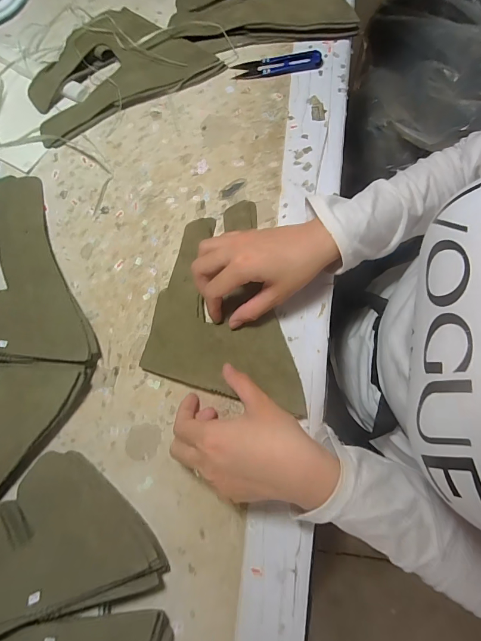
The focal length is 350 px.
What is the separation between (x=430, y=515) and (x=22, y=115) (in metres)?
0.570

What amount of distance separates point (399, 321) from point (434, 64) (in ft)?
1.509

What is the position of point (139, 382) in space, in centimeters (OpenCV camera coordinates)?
(-9.3, 5.4, 35.6)

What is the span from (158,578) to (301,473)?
16.2 centimetres

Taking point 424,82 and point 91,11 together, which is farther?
point 424,82

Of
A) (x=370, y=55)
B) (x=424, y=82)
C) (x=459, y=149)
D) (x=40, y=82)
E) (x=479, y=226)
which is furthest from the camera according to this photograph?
(x=370, y=55)

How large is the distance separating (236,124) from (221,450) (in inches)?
12.93

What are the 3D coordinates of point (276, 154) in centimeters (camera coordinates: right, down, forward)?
(4.1, -18.5, 36.4)

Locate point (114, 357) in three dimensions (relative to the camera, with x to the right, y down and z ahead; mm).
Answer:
(-119, 31, 361)

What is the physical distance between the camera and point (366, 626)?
3.702ft

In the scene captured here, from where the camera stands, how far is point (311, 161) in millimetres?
359

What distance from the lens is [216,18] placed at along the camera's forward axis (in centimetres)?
37.4

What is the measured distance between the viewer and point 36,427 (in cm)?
34.4

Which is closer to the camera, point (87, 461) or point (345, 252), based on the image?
point (345, 252)

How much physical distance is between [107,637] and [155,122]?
0.473m

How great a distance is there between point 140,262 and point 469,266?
0.299m

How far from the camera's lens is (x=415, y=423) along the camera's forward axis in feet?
0.764

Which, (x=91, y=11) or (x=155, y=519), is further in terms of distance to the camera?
(x=91, y=11)

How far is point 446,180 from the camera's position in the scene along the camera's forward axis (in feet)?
1.053

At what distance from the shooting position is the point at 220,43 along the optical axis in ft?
1.250

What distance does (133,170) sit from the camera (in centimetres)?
38.3

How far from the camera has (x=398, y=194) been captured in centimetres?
31.3

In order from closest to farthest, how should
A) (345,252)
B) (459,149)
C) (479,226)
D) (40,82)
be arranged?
(479,226) < (345,252) < (459,149) < (40,82)
